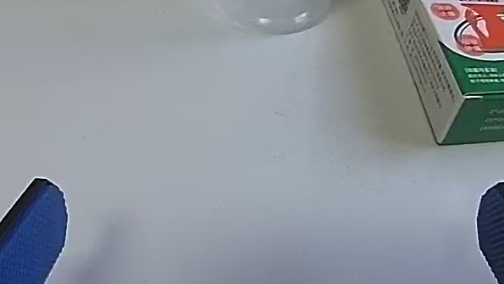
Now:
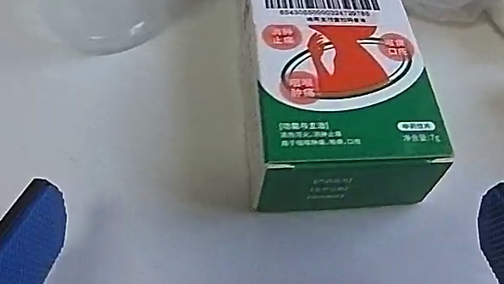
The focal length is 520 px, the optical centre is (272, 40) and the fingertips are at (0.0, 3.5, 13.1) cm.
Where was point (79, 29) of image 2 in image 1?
[250, 15]
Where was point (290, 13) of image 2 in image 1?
out of view
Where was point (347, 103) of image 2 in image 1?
[503, 55]
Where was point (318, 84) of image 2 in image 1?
[480, 43]
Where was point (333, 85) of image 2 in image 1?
[490, 44]
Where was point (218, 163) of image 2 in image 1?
[399, 114]
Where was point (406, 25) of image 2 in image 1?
out of view
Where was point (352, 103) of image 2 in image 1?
out of view
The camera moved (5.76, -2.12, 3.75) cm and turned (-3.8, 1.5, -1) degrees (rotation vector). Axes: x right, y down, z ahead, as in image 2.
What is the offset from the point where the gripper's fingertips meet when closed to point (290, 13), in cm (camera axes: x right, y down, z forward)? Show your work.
Match in image 1: out of view, so can't triangulate
Depth ≈ 16.0 cm
Right of the camera = (x − centre x) × depth / focal length = (290 − 272) × 16.0 / 520 = 0.6 cm
Down from the camera = (y − centre y) × depth / focal length = (13 − 40) × 16.0 / 520 = -0.8 cm
From the fingertips = (right, down, depth) − fingertips = (0.6, -0.8, 16.0) − (0.0, 3.5, 13.1) = (0.6, -4.3, 2.9) cm
Between the fingers? no
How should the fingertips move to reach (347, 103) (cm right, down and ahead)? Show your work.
Match in image 1: (503, 55)
Lens distortion: too large to triangulate
Depth ≈ 13.7 cm
Right of the camera = (x − centre x) × depth / focal length = (347 − 272) × 13.7 / 520 = 2.0 cm
Down from the camera = (y − centre y) × depth / focal length = (103 − 40) × 13.7 / 520 = 1.7 cm
From the fingertips = (right, down, depth) − fingertips = (2.0, 1.7, 13.7) − (0.0, 3.5, 13.1) = (2.0, -1.8, 0.6) cm
Between the fingers? maybe
